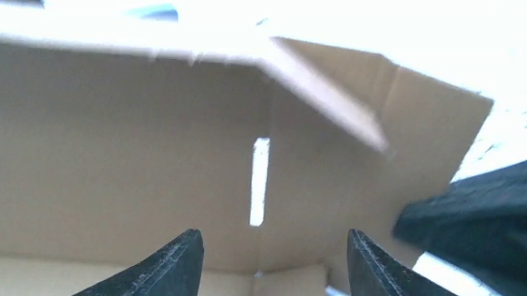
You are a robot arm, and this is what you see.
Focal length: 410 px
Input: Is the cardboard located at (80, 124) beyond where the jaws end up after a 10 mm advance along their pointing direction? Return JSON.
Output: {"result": true}
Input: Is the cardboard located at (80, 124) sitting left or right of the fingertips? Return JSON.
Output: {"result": "left"}
